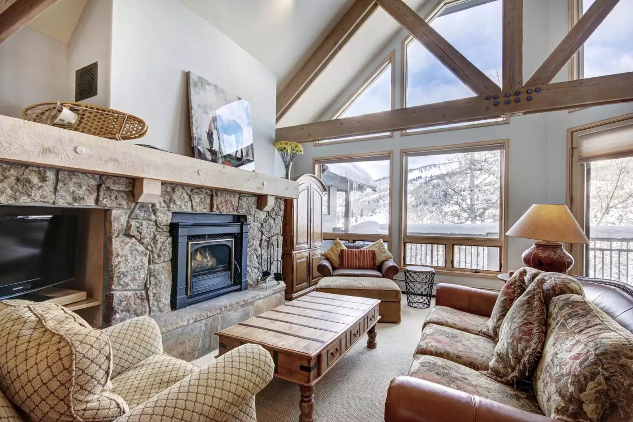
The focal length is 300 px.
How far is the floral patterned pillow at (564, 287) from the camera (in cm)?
152.9
